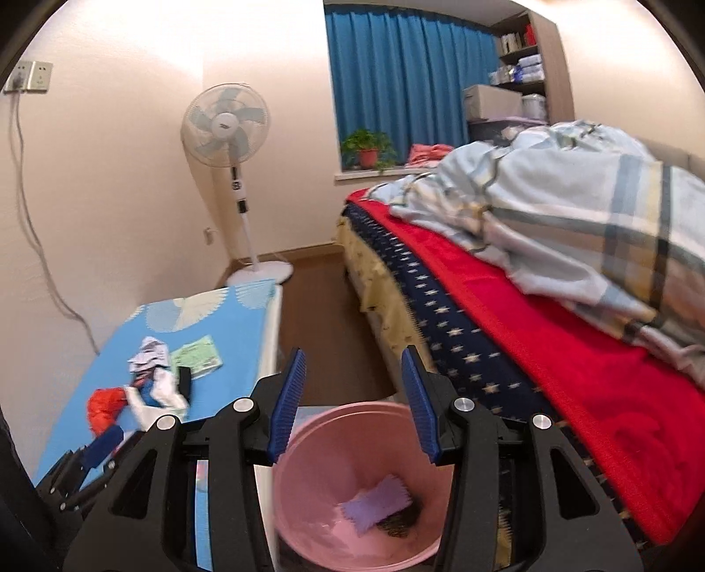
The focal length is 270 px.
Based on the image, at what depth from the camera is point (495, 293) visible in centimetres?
29.3

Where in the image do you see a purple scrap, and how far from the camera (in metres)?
(375, 504), 0.380 metres

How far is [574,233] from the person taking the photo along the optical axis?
8.42 inches

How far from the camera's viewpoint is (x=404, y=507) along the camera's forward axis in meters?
0.361

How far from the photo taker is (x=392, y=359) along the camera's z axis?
602 millimetres

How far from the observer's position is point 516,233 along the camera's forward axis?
0.301 m

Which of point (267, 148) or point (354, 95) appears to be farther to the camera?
point (354, 95)

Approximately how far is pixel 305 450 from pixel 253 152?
1.297m

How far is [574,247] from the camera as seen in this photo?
21.5 centimetres

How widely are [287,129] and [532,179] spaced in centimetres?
144.4

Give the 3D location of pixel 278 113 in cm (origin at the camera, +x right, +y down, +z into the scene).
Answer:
(-42.7, -101.7, 128.8)

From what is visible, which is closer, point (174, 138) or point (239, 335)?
point (239, 335)

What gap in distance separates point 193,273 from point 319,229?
840mm

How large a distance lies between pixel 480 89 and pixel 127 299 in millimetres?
2618

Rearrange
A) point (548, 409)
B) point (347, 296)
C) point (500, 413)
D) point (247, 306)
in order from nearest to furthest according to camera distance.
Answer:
point (548, 409), point (500, 413), point (247, 306), point (347, 296)

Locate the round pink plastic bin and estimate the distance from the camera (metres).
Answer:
[357,484], 0.416 metres

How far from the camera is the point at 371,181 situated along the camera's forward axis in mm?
1590

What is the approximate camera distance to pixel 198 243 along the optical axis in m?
1.158

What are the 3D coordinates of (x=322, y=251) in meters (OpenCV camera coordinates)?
(-0.188, -0.246, 1.723)
